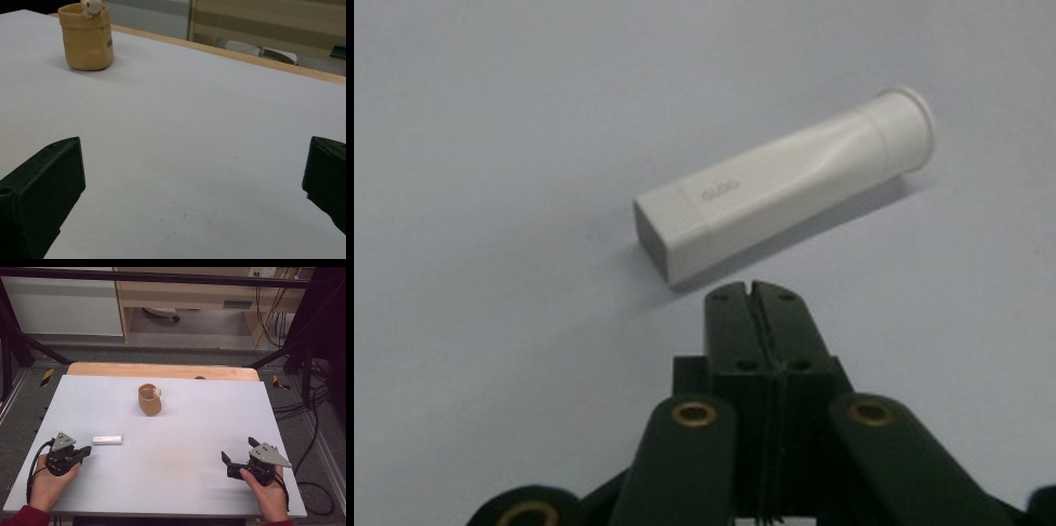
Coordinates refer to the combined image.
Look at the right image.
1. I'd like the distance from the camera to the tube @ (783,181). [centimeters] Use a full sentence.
Seen from the camera, the tube @ (783,181) lies at a depth of 14.4 cm.
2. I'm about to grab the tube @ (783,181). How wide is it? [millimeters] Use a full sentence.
Edge to edge, the tube @ (783,181) spans 23 mm.
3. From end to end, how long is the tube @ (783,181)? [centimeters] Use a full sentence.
The estimated length of the tube @ (783,181) is 9.2 cm.
